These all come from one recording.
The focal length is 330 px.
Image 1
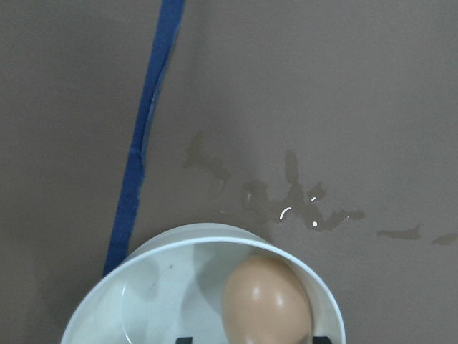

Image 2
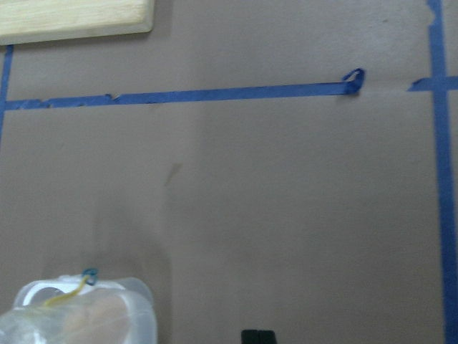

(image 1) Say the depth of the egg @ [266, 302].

about 15 centimetres

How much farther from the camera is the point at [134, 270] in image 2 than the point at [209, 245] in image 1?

10 centimetres

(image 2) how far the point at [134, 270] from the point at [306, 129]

about 18 centimetres

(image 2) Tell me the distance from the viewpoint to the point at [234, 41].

about 28 centimetres

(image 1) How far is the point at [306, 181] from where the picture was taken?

about 18 centimetres

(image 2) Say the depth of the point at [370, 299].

about 23 centimetres

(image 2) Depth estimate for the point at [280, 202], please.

about 25 centimetres

